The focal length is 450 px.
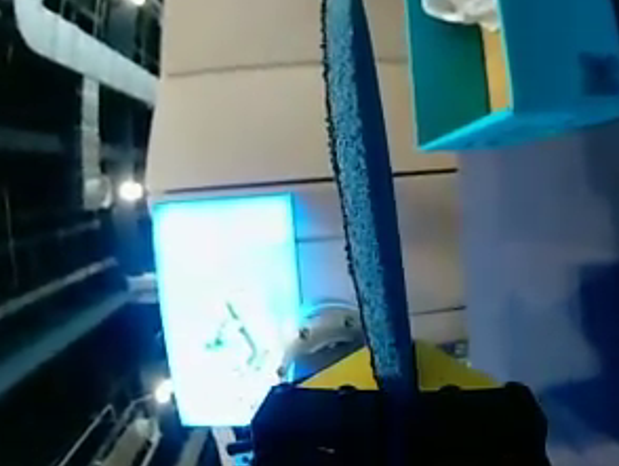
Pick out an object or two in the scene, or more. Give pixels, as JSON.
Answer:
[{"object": "insole", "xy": [361, 169]}]

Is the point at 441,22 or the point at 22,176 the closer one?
the point at 441,22

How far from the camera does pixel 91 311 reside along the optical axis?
16.757ft

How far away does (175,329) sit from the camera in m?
1.908

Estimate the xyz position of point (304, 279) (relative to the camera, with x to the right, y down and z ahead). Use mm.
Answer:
(-26, 207, 1982)

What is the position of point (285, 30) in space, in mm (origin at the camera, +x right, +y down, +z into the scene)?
(-156, -1027, 2120)

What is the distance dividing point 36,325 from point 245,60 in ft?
12.471

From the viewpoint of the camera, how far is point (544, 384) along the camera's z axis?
598 millimetres

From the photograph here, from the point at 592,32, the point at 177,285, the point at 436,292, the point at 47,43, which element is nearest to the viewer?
the point at 592,32

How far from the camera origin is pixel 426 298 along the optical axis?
212.3cm

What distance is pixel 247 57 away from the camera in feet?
7.022

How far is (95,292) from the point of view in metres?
5.215

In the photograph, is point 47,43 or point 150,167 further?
point 47,43

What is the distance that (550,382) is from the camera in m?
0.576

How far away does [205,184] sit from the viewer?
199.8 cm

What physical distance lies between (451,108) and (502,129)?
0.889 ft

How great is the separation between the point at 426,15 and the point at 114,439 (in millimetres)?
5993

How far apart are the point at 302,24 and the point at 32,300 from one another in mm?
4012
